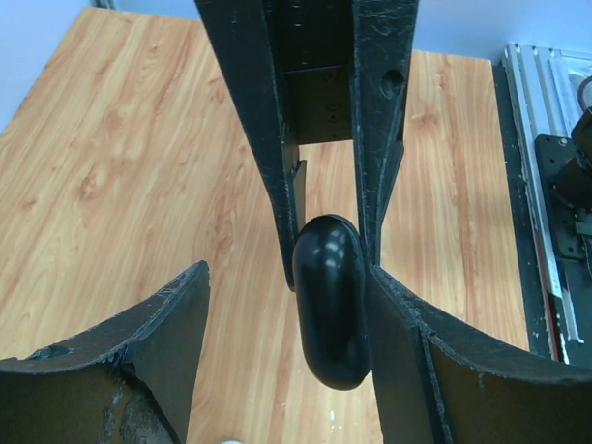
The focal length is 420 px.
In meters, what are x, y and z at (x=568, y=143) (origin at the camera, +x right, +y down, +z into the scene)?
(0.396, -0.114, 0.609)

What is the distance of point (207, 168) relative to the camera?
0.563 m

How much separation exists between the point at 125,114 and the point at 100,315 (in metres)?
0.299

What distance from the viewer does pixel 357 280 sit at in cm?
15.3

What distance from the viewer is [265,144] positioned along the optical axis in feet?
0.521

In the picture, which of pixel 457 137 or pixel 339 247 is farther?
pixel 457 137

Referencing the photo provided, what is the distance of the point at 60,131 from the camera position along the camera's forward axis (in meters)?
0.579

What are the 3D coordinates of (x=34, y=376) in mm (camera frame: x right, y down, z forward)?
(-29, 17, 45)

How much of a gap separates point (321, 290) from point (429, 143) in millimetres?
514

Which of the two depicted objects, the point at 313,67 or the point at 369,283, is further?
the point at 313,67

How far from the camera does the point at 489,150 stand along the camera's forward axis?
60.8 centimetres

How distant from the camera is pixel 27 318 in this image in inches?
17.70

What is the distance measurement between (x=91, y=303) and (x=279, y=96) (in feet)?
1.323

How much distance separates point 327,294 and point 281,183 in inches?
1.82

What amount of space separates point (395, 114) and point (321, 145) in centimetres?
44.7

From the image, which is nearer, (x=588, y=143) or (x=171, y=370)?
(x=171, y=370)

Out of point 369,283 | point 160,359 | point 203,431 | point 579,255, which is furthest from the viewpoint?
point 579,255

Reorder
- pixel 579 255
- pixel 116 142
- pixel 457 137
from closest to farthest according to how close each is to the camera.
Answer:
pixel 579 255 < pixel 116 142 < pixel 457 137

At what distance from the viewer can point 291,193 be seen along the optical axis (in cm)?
16.4

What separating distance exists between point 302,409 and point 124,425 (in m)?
0.387

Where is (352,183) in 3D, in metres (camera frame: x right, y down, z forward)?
(0.076, -0.052, 0.565)

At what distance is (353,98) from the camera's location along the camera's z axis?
0.150 m

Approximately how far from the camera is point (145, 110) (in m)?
0.609
